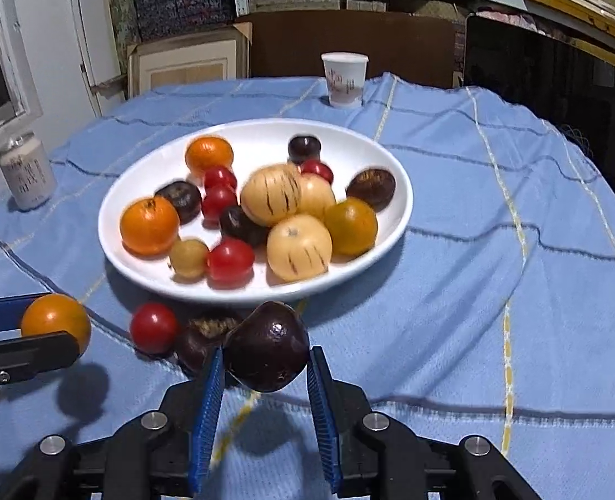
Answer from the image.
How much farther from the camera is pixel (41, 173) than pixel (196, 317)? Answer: About 13.3 cm.
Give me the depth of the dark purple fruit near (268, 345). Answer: About 11.2 cm.
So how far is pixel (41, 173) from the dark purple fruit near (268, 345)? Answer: About 39.8 cm.
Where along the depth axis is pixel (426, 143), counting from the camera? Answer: About 41.1 cm.
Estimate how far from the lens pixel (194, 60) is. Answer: About 129.0 cm.
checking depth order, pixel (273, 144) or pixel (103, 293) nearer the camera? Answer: Pixel (103, 293).
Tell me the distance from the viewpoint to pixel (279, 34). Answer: About 121.4 cm.
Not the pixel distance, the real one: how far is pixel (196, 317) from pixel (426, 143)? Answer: About 35.9 cm.
